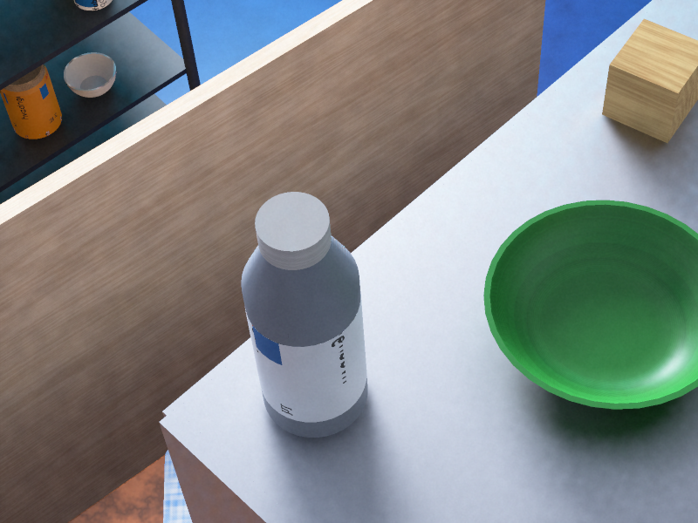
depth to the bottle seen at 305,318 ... 57cm.
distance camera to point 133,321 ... 148cm.
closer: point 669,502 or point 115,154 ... Point 669,502.
